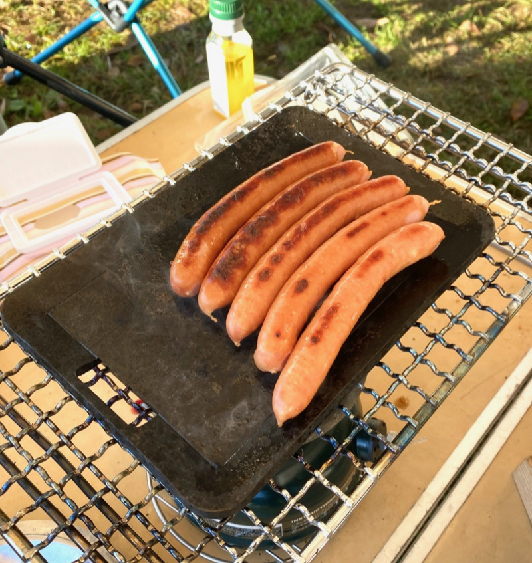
- distance from camera to the fallen leaf on grass located at (372, 22) (cm): 187.2
- range to the spot at pixel (145, 347) (cm): 89.9
- distant one of the chair leg located at (155, 58), the spot at pixel (348, 205): chair leg located at (155, 58)
- depth to the spot at pixel (491, 29) (cm): 184.6
